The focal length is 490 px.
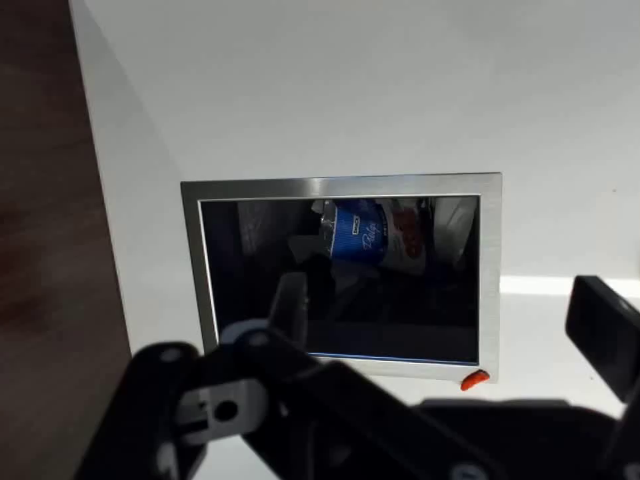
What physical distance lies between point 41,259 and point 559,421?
454 mm

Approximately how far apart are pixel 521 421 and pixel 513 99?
32.9cm

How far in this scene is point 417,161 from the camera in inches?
15.75

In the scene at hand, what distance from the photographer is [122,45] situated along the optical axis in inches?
17.67

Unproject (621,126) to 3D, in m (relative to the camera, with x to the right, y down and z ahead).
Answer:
(0.221, -0.083, 0.349)

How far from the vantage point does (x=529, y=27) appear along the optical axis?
13.75 inches

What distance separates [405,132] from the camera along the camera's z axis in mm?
396

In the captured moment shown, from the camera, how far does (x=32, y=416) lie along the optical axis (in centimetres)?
43.7

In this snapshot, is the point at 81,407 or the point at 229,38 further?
the point at 81,407

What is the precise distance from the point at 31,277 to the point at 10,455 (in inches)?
5.81

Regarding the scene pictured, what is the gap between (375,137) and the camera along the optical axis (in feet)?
1.328

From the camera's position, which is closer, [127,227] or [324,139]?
[324,139]

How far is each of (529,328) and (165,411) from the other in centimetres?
38.3

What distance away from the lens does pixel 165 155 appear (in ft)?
1.538

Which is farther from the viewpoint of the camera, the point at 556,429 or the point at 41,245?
the point at 41,245

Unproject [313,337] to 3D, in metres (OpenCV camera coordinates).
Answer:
(-0.007, 0.101, 0.510)

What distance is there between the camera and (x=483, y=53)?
0.363 m
